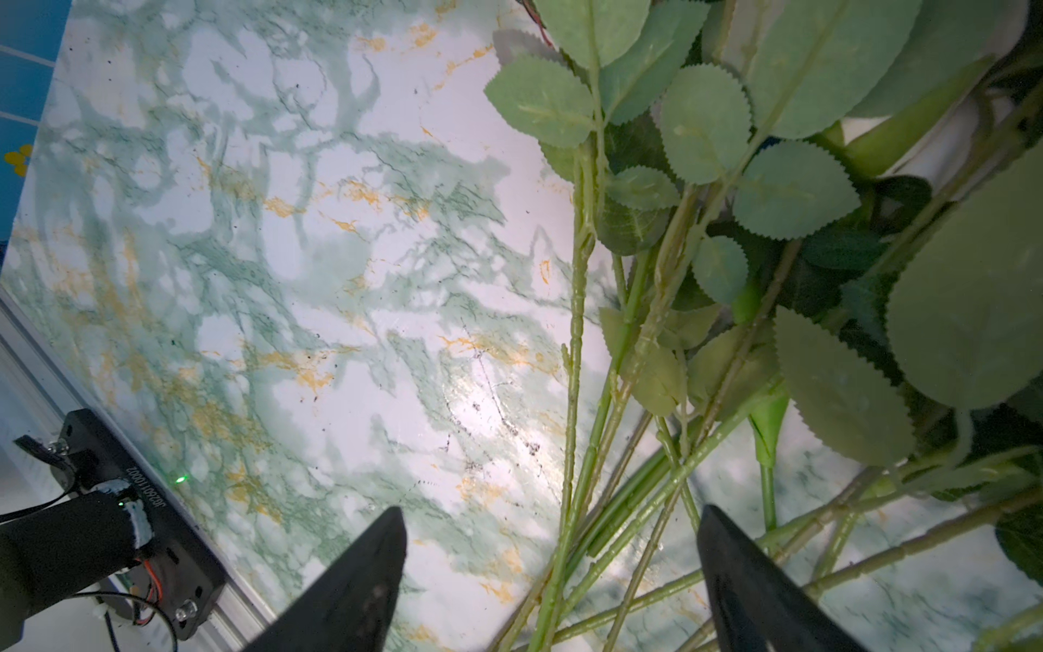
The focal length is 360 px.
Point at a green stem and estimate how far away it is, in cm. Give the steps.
Location: (766, 469)
Endpoints: (766, 465), (770, 530)
Size in pixels = sqrt((770 - 766)**2 + (530 - 465)**2) = 65 px
True size ~ 3.0 cm
Depth = focal length * true size / size in pixels = 360 * 3.0 / 65 = 16.6 cm
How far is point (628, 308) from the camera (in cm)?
16.8
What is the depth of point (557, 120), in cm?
12.8
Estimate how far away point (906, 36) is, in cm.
9.7
